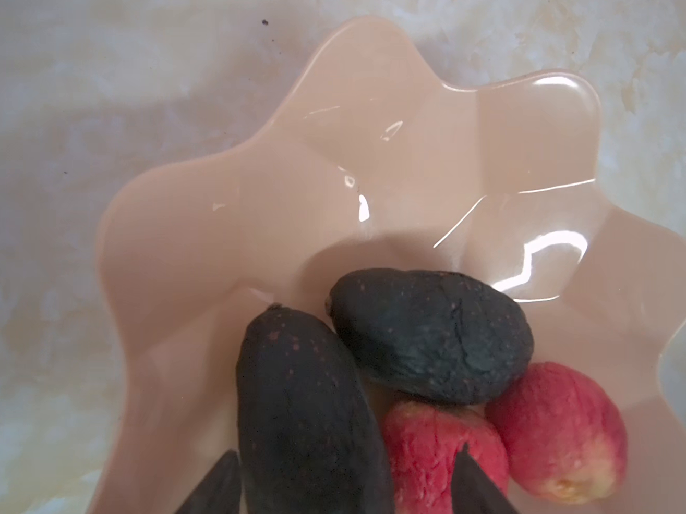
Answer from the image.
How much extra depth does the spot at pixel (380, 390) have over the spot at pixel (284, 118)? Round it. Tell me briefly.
0.03m behind.
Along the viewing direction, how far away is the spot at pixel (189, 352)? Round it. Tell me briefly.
Estimated at 0.12m.
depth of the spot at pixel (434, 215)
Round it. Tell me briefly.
Roughly 0.18m from the viewpoint.
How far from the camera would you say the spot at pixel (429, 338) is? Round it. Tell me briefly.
0.13m from the camera.
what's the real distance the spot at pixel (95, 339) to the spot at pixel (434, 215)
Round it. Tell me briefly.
About 0.16m.
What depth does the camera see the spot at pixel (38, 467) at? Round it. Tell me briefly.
Roughly 0.14m.
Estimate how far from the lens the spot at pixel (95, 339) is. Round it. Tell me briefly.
Roughly 0.15m.
